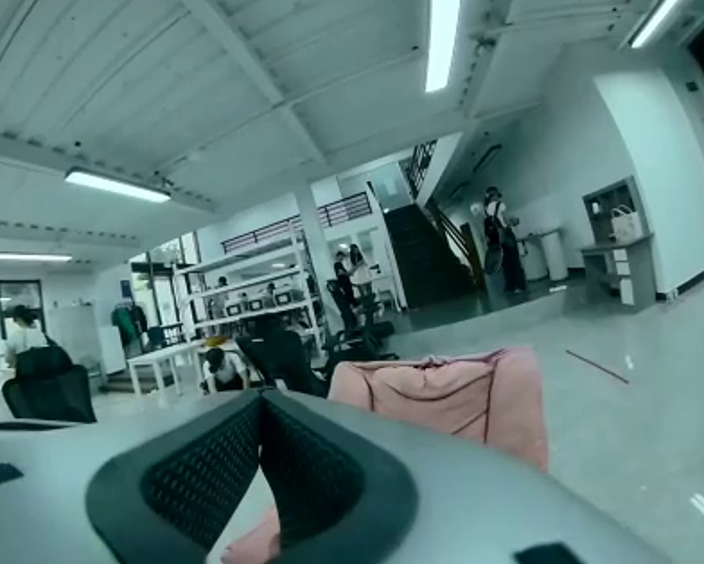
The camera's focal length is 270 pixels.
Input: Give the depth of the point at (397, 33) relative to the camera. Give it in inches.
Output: 68.4in from the camera.
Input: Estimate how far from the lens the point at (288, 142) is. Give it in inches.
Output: 110.2in or so.
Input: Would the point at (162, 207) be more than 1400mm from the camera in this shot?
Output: Yes.
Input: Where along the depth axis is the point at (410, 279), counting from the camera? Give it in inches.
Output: It's 206.5in away.
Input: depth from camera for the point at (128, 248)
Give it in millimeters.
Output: Approximately 3340mm.
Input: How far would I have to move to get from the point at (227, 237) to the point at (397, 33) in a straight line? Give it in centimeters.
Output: My estimate is 389.6cm.
